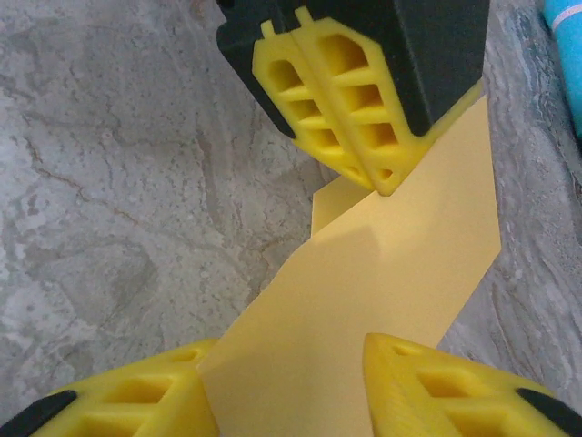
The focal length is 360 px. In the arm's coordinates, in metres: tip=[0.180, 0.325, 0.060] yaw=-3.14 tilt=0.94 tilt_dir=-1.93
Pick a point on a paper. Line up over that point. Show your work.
Paper: pixel (395, 268)
Going straight down, the gripper lands at: (244, 361)
Offset right in the picture ~ 0.044 m
Offset up in the picture ~ 0.030 m
Picture right, in the arm's axes = (cos(yaw), sin(yaw)) = (cos(-3.14), sin(-3.14)) = (-1.000, -0.002)
Picture up, in the arm's axes = (-sin(yaw), cos(yaw)) = (0.002, -1.000)
Move = offset right * picture right + offset up * picture up = 0.044 * (-1.000, -0.002) + 0.030 * (0.002, -1.000) = (-0.044, -0.030) m
Target = tip + move = (0.180, 0.325) + (-0.044, -0.030) = (0.136, 0.295) m
Length of the move = sqrt((-0.044)**2 + (-0.030)**2) = 0.053 m
Lined up already (within 0.02 m)? 0.053 >= 0.02, so no
